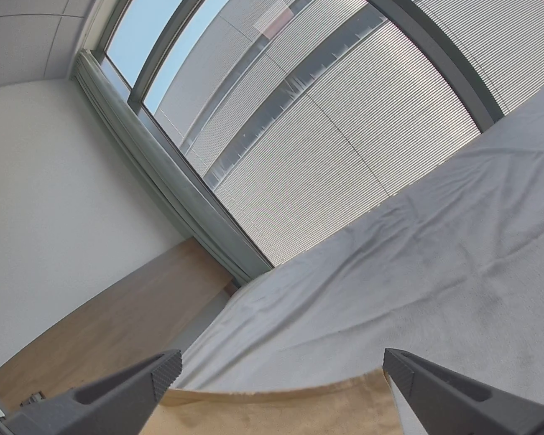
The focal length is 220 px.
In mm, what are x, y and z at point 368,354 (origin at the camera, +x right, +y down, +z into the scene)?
(129, 179, 236)

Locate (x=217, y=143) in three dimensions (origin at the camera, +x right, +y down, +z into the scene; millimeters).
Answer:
(-334, -456, 1286)

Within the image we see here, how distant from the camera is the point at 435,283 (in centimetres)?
25.5

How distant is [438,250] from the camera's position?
0.309m

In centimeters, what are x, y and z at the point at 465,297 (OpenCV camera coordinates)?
(23.5, 9.1, 19.2)

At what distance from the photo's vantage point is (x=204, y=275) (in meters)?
1.254

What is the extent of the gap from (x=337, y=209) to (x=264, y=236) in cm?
47.4

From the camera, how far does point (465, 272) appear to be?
0.223m

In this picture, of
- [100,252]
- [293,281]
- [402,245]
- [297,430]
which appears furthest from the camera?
[100,252]

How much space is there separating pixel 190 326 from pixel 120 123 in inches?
55.78

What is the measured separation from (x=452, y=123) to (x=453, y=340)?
3.358ft

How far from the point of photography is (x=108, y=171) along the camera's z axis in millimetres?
1295

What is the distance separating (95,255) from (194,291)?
583mm

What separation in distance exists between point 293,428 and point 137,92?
2024 mm

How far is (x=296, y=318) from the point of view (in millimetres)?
478

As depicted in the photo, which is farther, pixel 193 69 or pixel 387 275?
pixel 193 69

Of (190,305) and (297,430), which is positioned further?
(190,305)

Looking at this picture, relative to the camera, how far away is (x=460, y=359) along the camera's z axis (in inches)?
5.36

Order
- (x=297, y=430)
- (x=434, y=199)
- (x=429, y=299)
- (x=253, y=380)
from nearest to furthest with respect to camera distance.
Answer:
(x=297, y=430), (x=429, y=299), (x=253, y=380), (x=434, y=199)

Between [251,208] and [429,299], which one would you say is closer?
[429,299]

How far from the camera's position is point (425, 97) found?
77.7cm

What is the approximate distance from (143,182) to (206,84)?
78.3cm

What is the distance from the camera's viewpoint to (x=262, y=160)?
119.1 centimetres
